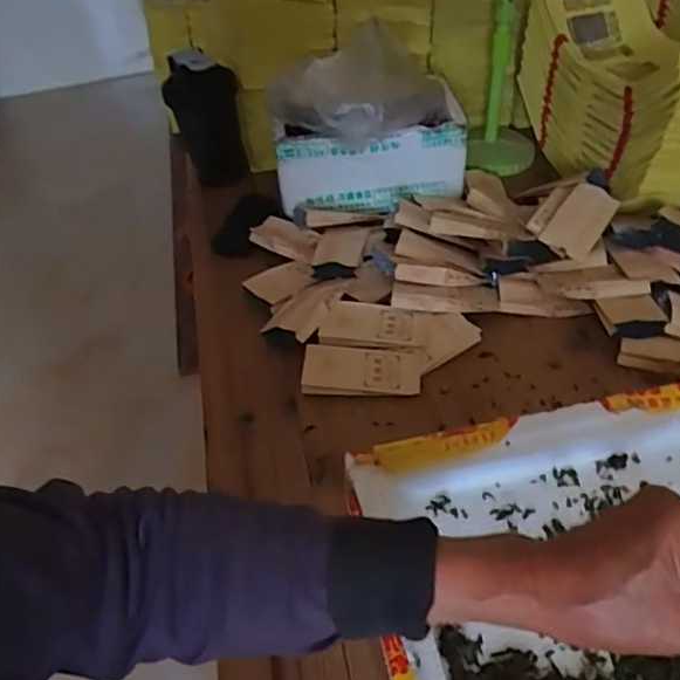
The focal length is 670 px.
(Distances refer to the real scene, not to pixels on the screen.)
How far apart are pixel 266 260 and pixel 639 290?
0.40 m

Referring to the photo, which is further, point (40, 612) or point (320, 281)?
point (320, 281)

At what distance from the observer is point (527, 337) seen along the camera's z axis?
2.145 feet

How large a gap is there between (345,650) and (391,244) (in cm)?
43.5

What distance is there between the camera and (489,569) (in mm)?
335

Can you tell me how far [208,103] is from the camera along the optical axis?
82.5 centimetres

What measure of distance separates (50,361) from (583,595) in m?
1.42

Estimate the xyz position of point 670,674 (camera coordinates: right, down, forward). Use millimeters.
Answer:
(200, 203, 394)

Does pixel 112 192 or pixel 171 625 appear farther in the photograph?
pixel 112 192

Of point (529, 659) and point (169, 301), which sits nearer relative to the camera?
point (529, 659)

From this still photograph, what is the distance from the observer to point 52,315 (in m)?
1.58

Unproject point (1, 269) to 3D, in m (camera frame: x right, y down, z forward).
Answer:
(-0.840, -0.173, 1.703)

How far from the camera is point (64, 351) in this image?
1504 mm

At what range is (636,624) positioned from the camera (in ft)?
1.01

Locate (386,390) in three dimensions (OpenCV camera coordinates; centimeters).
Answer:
(4.3, 4.7, 61.4)

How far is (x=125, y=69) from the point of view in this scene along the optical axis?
6.764ft

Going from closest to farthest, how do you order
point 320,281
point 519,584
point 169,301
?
point 519,584 → point 320,281 → point 169,301

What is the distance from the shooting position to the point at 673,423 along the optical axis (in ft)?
1.72

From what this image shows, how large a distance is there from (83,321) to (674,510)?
1436 millimetres

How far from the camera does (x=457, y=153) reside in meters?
0.78

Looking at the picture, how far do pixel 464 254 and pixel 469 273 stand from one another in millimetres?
35

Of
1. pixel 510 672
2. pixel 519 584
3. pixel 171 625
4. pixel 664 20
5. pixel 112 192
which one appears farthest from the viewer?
pixel 112 192

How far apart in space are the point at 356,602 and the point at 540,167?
2.373 ft
